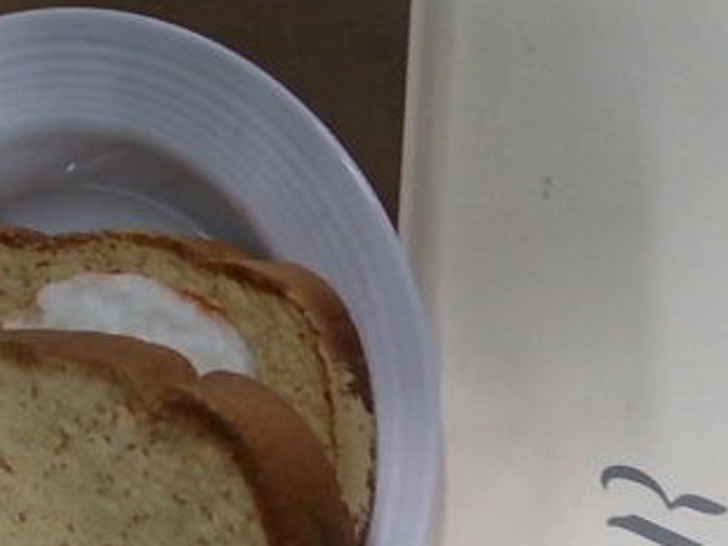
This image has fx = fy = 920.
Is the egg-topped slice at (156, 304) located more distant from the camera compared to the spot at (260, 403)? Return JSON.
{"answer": true}
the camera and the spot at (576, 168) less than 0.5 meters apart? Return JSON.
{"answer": true}
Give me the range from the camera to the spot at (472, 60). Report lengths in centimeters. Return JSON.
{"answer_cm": 24.9}
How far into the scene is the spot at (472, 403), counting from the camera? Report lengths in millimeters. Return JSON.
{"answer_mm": 243}
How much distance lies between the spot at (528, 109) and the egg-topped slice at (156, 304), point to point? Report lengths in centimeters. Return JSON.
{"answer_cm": 10.8}
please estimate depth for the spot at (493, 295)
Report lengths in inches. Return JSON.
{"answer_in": 9.6}
